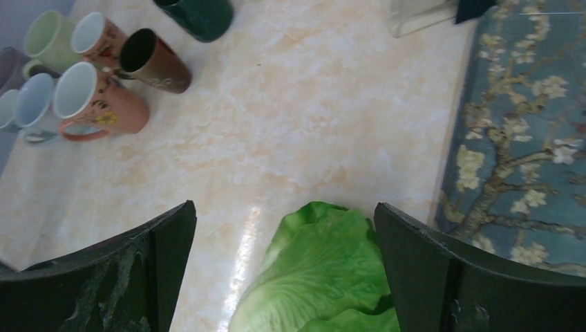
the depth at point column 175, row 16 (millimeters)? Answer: 413 mm.
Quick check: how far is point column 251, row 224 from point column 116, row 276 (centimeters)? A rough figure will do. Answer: Straight line: 29 cm.
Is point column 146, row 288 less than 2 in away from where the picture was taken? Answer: no
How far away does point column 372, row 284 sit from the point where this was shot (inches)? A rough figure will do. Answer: I'd say 9 in.
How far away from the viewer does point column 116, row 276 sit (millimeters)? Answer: Roughly 80 mm.
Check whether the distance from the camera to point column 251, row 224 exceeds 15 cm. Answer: yes
